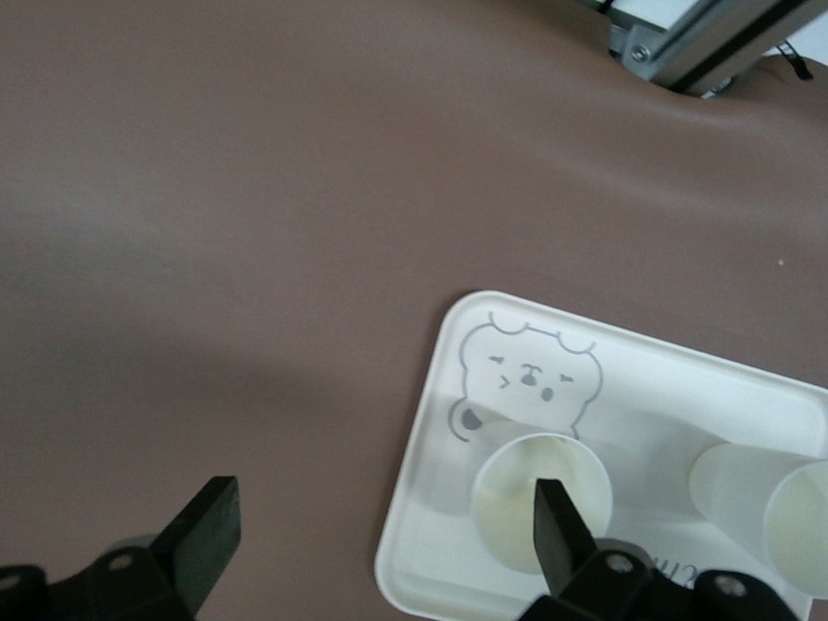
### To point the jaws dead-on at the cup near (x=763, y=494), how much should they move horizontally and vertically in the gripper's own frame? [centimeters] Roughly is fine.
21 cm to the right / 5 cm down.

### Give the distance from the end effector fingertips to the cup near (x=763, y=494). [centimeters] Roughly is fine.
24 cm.

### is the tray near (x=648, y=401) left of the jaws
No.

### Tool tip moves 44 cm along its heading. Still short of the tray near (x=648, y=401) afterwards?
No.

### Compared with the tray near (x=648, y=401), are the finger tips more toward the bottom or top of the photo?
Bottom.

